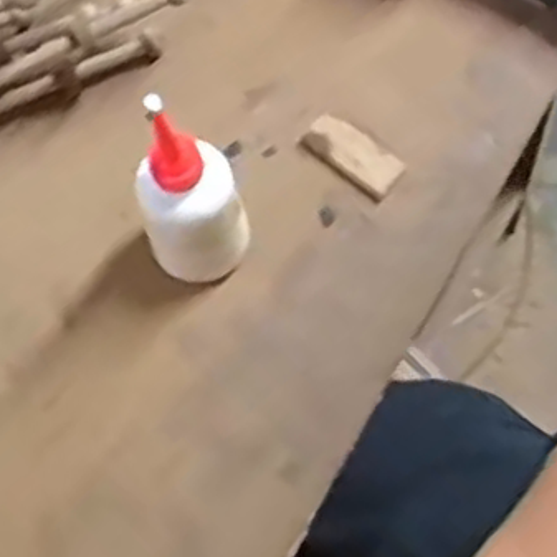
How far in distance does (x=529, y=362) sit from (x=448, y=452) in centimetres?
58.8

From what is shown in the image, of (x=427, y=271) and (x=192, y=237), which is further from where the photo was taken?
(x=427, y=271)

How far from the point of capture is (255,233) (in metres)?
0.63

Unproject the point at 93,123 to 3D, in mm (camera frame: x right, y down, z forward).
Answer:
(-125, -105, 664)

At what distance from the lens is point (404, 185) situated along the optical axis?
0.64 metres

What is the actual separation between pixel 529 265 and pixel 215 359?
2.350 ft

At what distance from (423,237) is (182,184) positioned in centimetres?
18.1

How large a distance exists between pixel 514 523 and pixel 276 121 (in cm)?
33.9

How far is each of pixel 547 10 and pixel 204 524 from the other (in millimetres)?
396

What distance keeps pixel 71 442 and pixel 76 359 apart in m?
0.05

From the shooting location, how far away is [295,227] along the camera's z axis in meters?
0.63

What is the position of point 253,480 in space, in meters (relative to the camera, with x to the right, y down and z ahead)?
(-0.014, 0.114, 0.558)

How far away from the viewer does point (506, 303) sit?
47.60 inches

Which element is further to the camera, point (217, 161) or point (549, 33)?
point (549, 33)

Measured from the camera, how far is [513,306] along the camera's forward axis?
1.21 metres

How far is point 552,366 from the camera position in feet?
3.90

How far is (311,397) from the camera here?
0.59 meters

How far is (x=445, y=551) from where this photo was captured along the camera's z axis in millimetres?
575

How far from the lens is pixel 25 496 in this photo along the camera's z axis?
581 mm

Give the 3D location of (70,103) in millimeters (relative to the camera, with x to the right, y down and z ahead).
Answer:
(-141, -119, 667)

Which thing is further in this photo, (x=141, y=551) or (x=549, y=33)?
(x=549, y=33)
